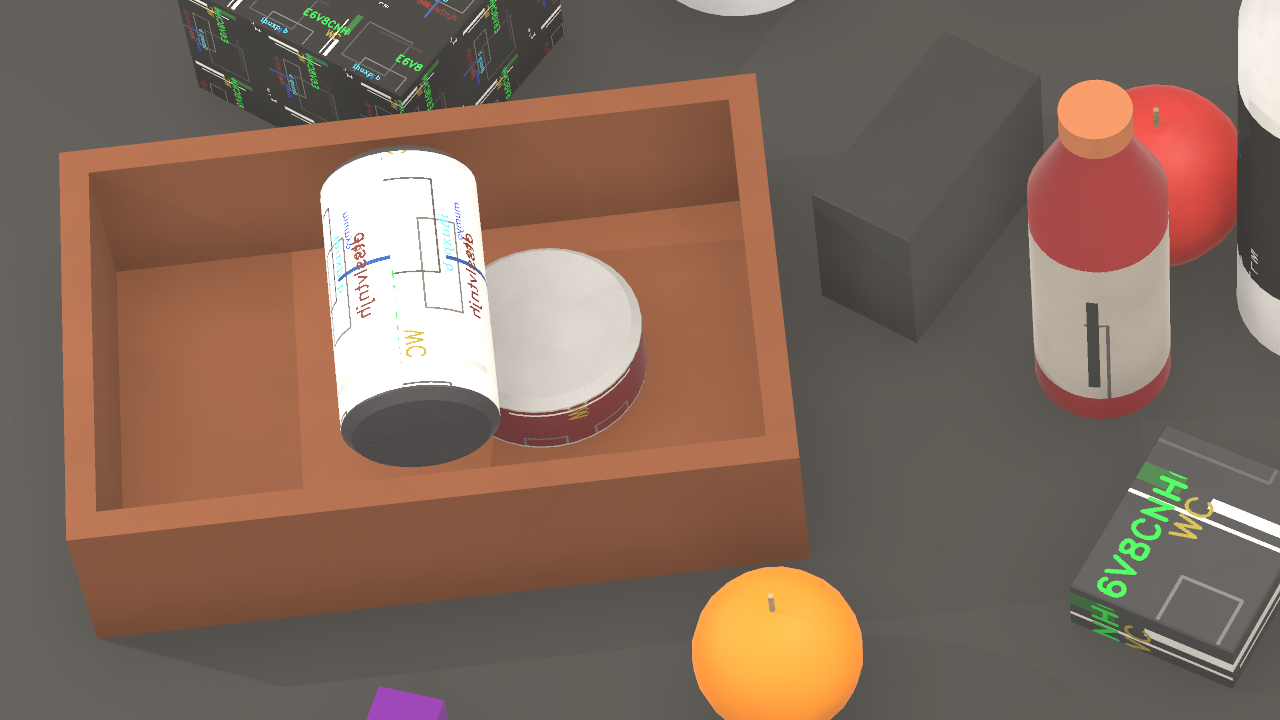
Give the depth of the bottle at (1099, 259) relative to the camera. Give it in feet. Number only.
7.2
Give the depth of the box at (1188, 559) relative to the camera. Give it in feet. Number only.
7.2
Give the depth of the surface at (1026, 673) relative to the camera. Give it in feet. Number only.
7.2
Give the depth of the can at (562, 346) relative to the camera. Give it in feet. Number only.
7.5
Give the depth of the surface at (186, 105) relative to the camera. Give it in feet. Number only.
7.9
